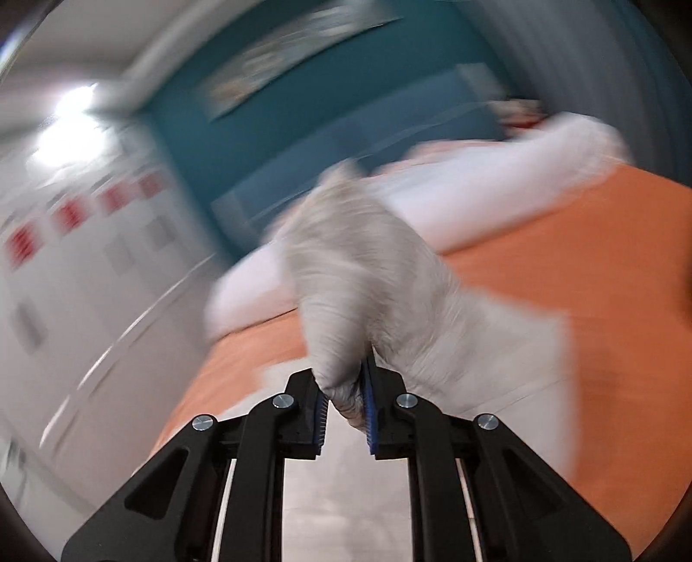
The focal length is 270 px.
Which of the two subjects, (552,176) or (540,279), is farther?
(552,176)

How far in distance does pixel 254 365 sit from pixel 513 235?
748 mm

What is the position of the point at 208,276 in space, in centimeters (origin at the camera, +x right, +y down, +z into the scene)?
(-106.2, -2.9, 185.7)

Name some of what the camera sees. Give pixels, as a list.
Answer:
- bed (606,268)

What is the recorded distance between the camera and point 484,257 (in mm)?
522

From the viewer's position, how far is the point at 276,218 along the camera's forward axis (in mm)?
1620

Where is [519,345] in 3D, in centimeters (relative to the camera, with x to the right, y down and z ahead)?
(20.6, 7.9, 26.1)

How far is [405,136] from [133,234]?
179.3cm

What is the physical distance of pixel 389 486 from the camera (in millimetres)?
218

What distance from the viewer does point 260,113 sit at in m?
1.44

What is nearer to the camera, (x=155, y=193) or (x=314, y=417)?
(x=314, y=417)

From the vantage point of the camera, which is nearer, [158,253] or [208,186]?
[158,253]

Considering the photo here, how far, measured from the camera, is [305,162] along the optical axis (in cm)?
148.7

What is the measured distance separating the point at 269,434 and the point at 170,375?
1586mm

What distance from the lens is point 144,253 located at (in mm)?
1341

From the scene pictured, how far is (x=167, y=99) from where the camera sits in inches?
55.48

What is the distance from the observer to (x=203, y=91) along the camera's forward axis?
1387 mm
